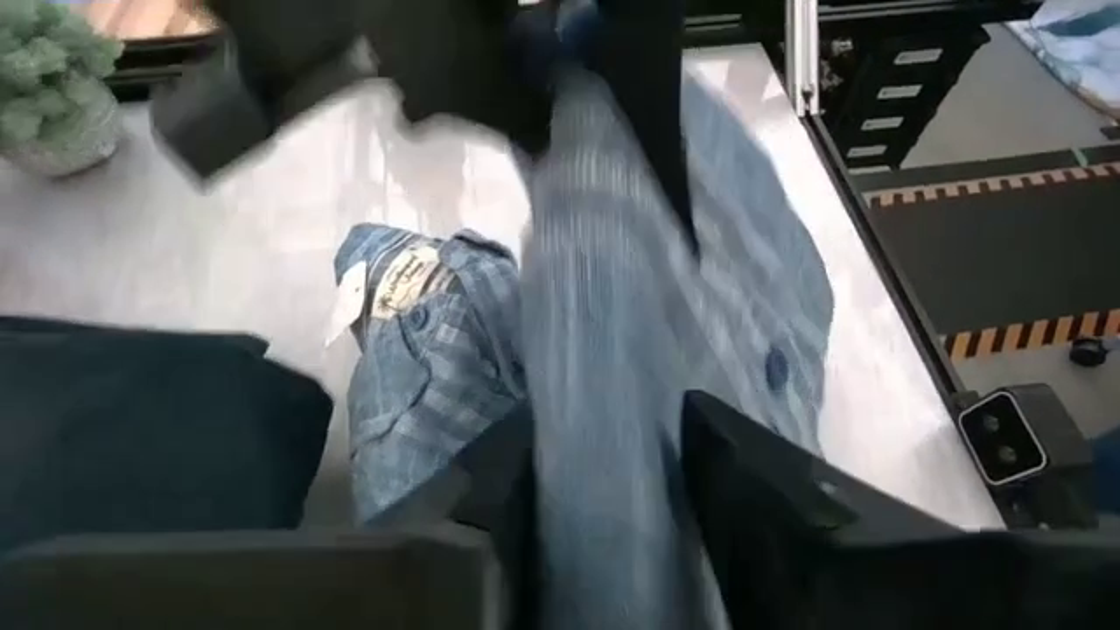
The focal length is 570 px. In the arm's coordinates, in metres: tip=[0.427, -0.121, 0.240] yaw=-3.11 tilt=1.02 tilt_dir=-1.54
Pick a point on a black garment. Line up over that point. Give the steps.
Black garment: at (165, 429)
Going straight down, the gripper lands at: (617, 419)
Error right in the image ≈ -0.197 m
Error up in the image ≈ 0.068 m
Image right, in the arm's axes = (cos(yaw), sin(yaw)) = (cos(-3.11), sin(-3.11)) = (-1.000, -0.032)
Image up, in the arm's axes = (-sin(yaw), cos(yaw)) = (0.032, -1.000)
Move = error right × image right + error up × image up = -0.197 × (-1.000, -0.032) + 0.068 × (0.032, -1.000) = (0.199, -0.062) m
Target = tip + move = (0.427, -0.121) + (0.199, -0.062) = (0.626, -0.183) m
Length of the move = √(0.199² + (-0.062)²) = 0.208 m
Lined up before the move (within 0.02 m)? 0.208 ≥ 0.02, so no
